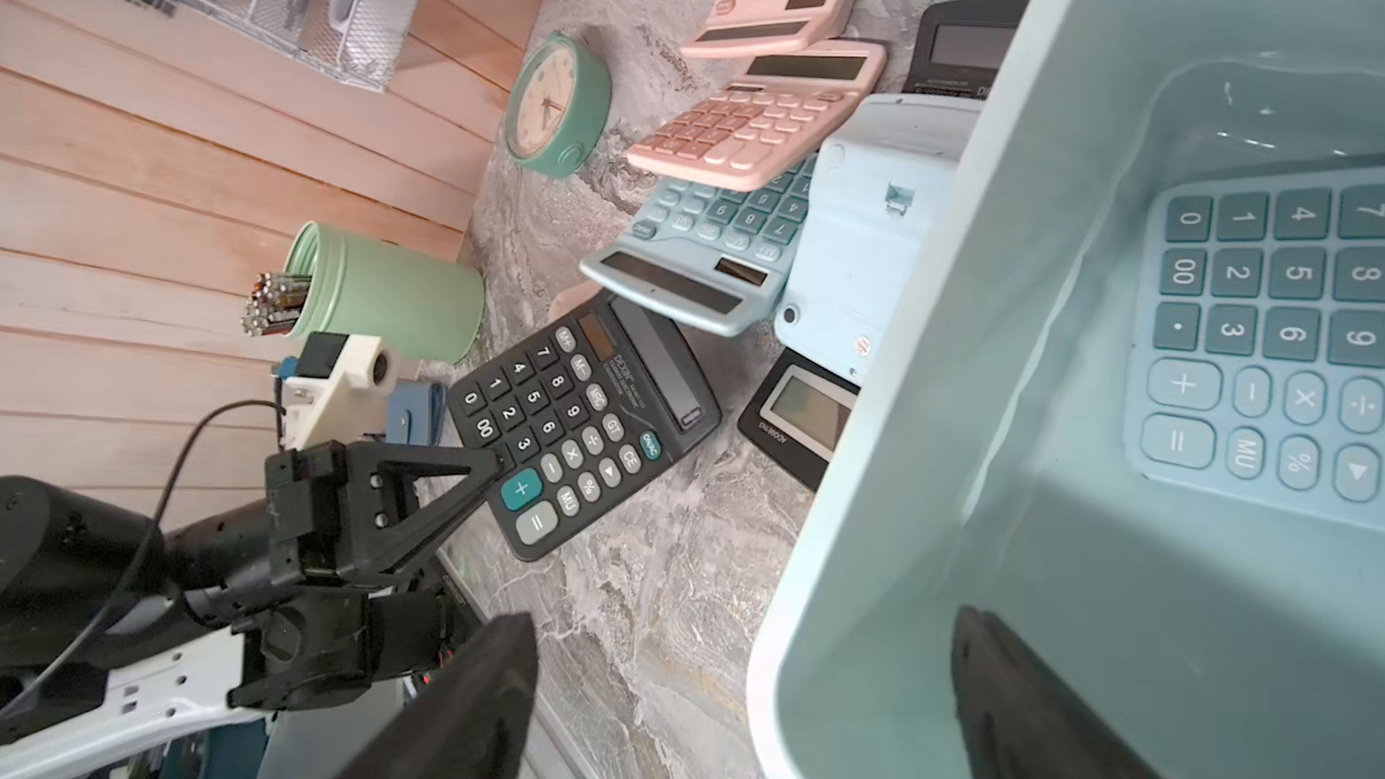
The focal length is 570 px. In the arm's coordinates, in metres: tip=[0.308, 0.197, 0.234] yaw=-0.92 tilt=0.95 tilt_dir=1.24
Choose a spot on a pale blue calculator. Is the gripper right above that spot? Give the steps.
Pale blue calculator: at (1325, 344)
Where the gripper would land: (1039, 552)
Error right in the picture ≈ 0.106 m
Error up in the picture ≈ 0.071 m
Picture right, in the arm's axes = (cos(yaw), sin(yaw)) = (cos(-0.92), sin(-0.92)) = (0.606, -0.796)
Picture up, in the arm's axes = (-sin(yaw), cos(yaw)) = (0.796, 0.606)
Move = error right * picture right + error up * picture up = 0.106 * (0.606, -0.796) + 0.071 * (0.796, 0.606) = (0.121, -0.041) m
Goal = tip + move = (0.308, 0.197) + (0.121, -0.041) = (0.429, 0.156) m
Distance to move = sqrt(0.121^2 + (-0.041)^2) = 0.128 m
Lined up (within 0.02 m)? 0.128 >= 0.02, so no
